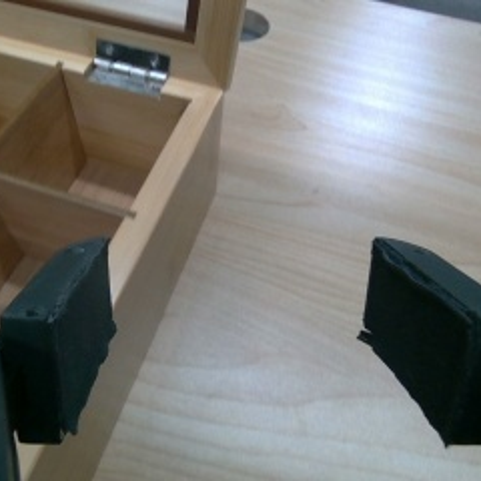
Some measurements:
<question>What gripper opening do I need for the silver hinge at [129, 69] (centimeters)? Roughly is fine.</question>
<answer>~2 centimeters.</answer>
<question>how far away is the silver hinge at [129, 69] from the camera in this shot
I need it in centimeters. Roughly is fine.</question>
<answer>~21 centimeters.</answer>
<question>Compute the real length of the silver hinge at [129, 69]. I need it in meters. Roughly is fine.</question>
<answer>~0.04 meters.</answer>
